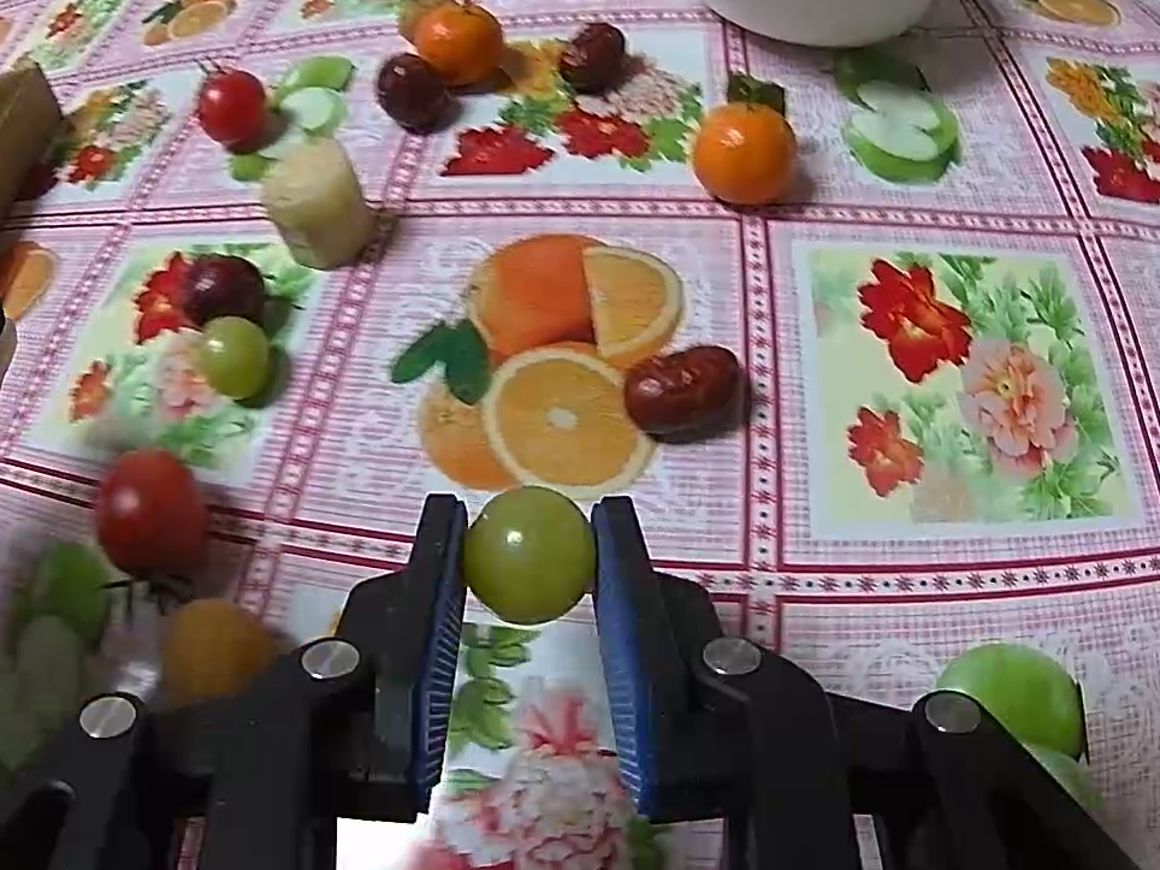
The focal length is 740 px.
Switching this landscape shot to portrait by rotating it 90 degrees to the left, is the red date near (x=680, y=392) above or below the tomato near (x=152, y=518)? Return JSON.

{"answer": "above"}

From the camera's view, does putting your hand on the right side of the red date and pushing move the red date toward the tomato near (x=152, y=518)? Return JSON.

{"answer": "yes"}

